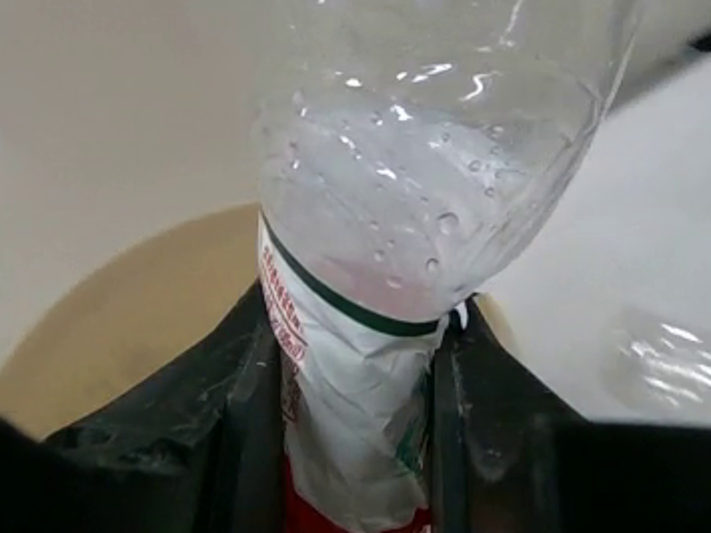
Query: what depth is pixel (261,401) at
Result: 9.8 cm
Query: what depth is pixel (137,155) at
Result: 58.8 cm
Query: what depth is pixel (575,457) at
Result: 3.8 cm
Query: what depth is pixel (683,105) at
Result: 74.8 cm
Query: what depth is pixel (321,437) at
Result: 11.3 cm
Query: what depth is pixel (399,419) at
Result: 11.3 cm
